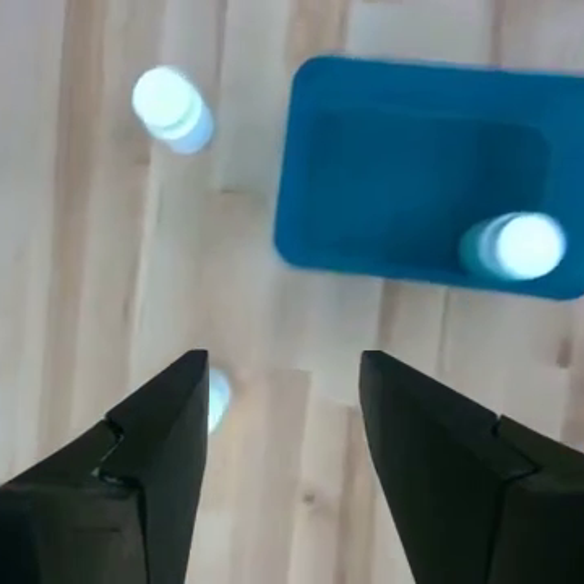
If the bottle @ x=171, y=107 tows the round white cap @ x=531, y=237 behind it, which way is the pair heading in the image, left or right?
left

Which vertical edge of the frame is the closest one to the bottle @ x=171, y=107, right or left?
left

